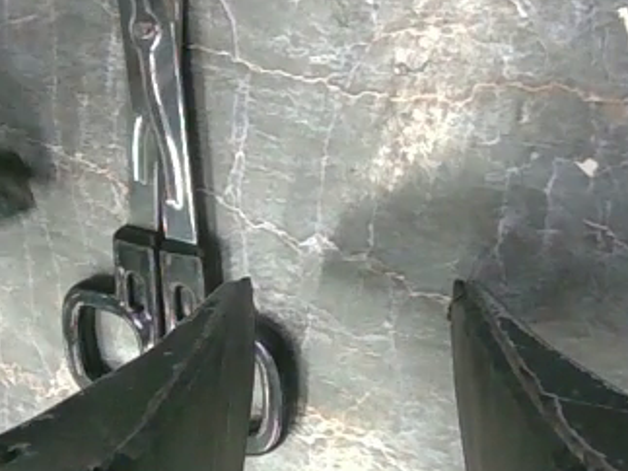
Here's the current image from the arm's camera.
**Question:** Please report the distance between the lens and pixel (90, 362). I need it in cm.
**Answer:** Approximately 21 cm

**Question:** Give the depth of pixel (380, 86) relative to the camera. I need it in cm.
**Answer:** Approximately 15 cm

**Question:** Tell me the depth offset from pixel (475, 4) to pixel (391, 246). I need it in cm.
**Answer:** Approximately 2 cm

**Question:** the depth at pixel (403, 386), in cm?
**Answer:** Approximately 17 cm

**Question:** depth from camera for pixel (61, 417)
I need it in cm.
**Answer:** Approximately 9 cm

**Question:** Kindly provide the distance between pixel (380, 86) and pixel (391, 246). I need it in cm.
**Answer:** Approximately 3 cm

